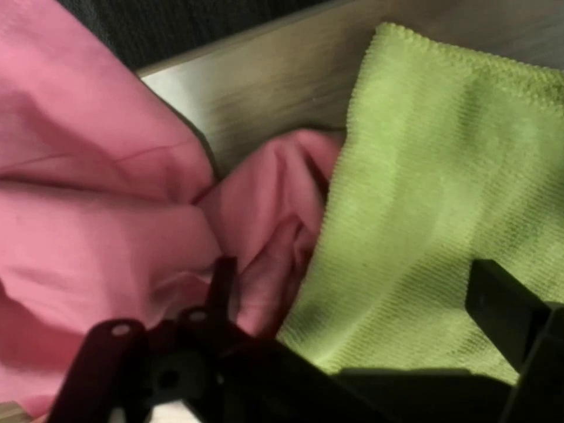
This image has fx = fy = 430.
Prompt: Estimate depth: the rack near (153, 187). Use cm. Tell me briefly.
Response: There isn't a rack in this view.

Prompt: Along the viewing direction, how far away is the spot at (533, 187)? Use cm. Tell me briefly.
Response: It's roughly 15.1cm from the lens.

Prompt: What distance is the spot at (157, 178) from the camera at? Use cm. Tell me briefly.
Response: Around 15.8cm.

Prompt: Find the pink cloth. Give the pixel, then the depth in cm.
Response: (72, 235), 13.1cm

Prompt: What depth does the camera see the yellow cloth near (453, 194) at? Use cm. Tell me briefly.
Response: Depth: 14.6cm.

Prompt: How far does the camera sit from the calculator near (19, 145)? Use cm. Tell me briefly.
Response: I don't see the calculator anywhere in the frame.

